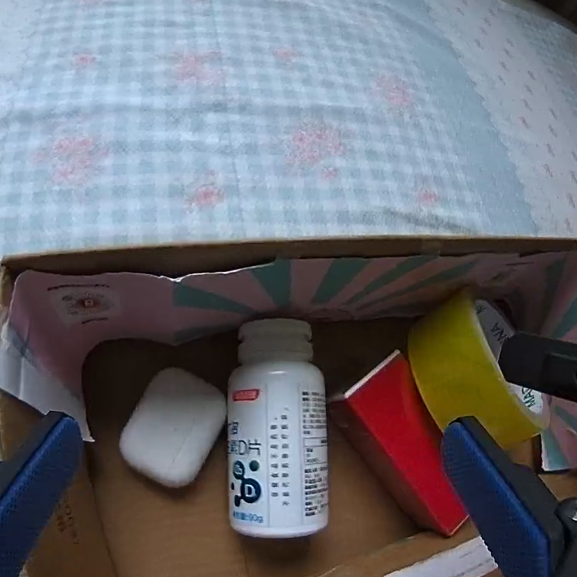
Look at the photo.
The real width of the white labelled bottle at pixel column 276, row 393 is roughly 2 inches.
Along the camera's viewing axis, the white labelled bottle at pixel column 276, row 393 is 7 inches out.
